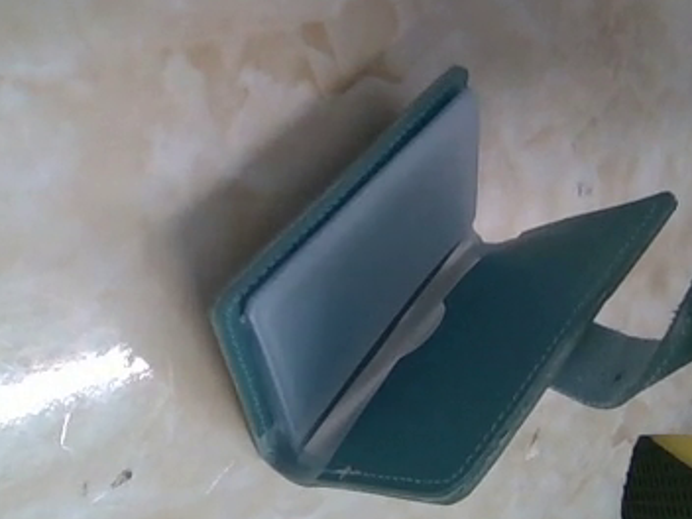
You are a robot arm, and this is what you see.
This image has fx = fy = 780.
Going straight from the surface at (405, 504) to the surface at (232, 268) covers 0.13 m.
Going straight from the surface at (492, 482) to the surface at (677, 362) covers 0.18 m.
Going straight from the surface at (223, 103) to the surface at (207, 71) covers 0.01 m.
Looking through the camera, the surface at (677, 362) is about 0.16 m away.
With the surface at (223, 103) set to zero depth, the surface at (492, 482) sits at 0.15 m.
From where the picture was taken, the surface at (405, 504) is about 0.29 m away.
The distance between the lens and the surface at (179, 118) is 0.18 m.
The surface at (207, 71) sits 0.18 m from the camera.
